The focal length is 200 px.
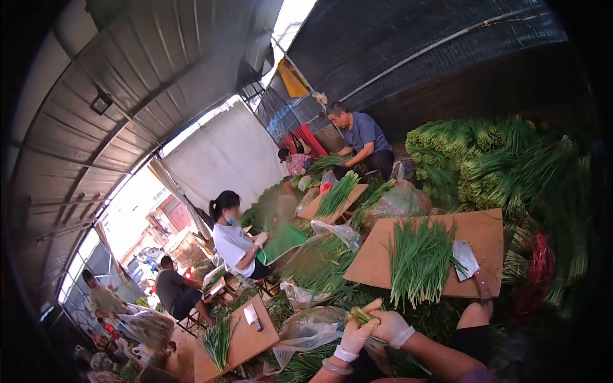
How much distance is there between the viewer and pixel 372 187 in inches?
69.80

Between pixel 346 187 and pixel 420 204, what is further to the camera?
pixel 346 187

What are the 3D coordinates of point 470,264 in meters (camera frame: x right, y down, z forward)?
(0.539, 0.259, 0.438)

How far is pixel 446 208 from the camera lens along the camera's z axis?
1.138 m

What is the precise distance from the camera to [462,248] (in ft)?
1.677

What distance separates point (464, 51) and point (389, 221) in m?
1.235

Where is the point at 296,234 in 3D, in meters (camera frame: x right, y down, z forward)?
(-0.077, 0.369, 1.465)

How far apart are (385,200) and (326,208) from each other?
0.443 m

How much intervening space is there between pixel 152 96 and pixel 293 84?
1.989 m

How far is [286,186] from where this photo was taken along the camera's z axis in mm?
3267

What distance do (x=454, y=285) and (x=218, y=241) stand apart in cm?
135.8

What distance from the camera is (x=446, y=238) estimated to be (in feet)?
1.962

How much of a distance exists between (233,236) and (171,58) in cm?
220.1

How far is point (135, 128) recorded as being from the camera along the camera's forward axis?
6.739ft

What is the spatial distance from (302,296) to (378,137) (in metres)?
1.460

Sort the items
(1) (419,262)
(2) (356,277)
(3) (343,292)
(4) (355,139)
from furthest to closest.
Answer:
(4) (355,139)
(3) (343,292)
(2) (356,277)
(1) (419,262)

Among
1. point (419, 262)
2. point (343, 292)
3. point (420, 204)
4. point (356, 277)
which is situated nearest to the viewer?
point (419, 262)

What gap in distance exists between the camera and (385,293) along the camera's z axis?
2.586ft

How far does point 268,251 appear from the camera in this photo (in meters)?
1.422

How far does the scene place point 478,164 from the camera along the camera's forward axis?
654 millimetres

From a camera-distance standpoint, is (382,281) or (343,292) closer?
(382,281)

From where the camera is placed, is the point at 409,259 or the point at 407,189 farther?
the point at 407,189

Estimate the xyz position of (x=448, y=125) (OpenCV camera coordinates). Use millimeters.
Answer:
(1049, -446, 1126)
